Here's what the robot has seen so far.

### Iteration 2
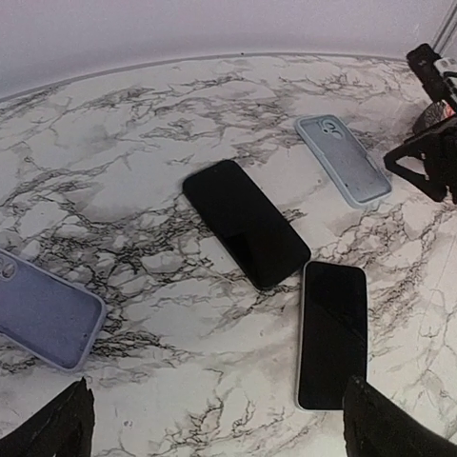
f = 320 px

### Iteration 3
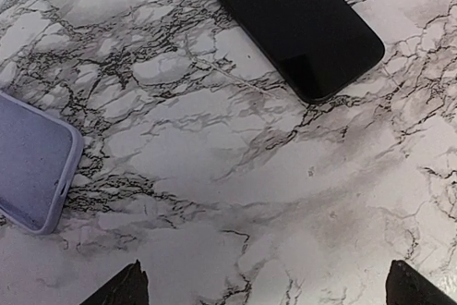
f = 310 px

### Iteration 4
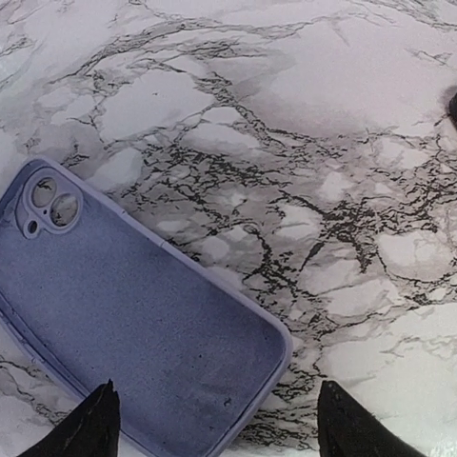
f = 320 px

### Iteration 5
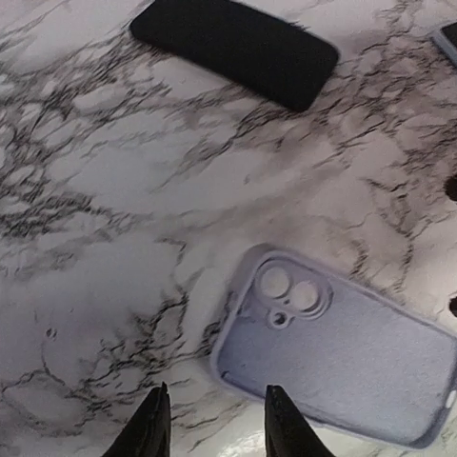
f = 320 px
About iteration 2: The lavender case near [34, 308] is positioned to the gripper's left.
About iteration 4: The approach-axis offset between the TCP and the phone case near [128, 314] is 1.6 in.
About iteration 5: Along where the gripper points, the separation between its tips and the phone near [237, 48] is 6.6 in.
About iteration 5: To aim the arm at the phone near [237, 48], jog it 0.6 in right and 4.8 in up.
